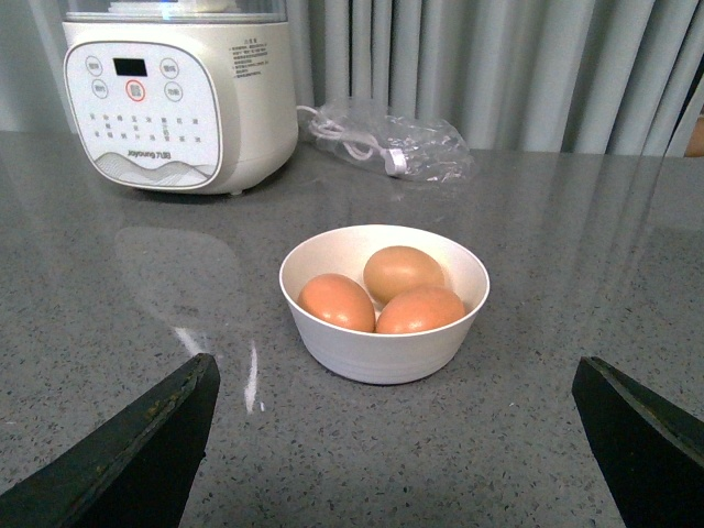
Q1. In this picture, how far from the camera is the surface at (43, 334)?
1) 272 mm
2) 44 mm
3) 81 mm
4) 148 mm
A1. 1

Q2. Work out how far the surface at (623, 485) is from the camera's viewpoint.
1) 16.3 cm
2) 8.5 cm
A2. 2

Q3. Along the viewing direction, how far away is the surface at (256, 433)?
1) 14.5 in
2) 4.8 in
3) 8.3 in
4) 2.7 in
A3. 3

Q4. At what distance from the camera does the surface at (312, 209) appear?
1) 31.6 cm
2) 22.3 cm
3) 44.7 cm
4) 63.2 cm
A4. 3

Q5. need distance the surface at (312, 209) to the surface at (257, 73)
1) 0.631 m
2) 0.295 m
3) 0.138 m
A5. 3

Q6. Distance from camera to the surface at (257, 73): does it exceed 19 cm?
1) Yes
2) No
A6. 1

